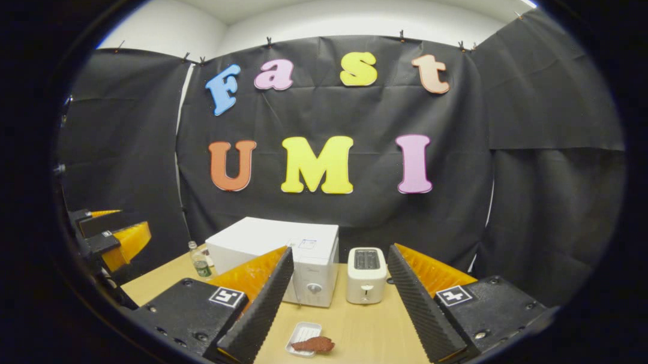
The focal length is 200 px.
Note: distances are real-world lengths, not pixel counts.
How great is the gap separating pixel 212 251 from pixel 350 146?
76.5cm

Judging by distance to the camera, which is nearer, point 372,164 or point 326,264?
point 326,264

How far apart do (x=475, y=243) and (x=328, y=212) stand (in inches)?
32.68

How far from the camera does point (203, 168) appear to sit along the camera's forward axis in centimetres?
96.4

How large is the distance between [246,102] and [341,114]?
0.537 m

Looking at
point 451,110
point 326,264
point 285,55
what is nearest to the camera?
point 326,264

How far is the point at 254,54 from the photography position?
0.864 meters

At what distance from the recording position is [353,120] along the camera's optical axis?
85.7 cm

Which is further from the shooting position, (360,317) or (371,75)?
(371,75)

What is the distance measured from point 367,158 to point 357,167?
63 millimetres

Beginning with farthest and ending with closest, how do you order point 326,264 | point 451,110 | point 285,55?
point 285,55
point 451,110
point 326,264

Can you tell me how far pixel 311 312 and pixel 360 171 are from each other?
0.698 metres

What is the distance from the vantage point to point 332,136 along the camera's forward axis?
2.894ft

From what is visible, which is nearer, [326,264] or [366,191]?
[326,264]

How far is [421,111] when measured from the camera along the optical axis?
777 millimetres

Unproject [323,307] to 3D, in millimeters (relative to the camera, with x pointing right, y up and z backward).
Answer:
(-10, -478, -506)

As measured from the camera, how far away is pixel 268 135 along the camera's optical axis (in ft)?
2.997

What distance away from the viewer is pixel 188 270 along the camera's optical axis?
62.0cm

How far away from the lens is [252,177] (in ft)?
3.054

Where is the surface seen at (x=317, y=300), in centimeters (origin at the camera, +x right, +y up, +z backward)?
(-2.4, -40.6, -47.3)

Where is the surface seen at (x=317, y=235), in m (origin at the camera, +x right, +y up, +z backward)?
(-0.023, -0.206, -0.625)

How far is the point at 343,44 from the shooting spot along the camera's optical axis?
80.3 centimetres

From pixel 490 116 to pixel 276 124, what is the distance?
3.666ft
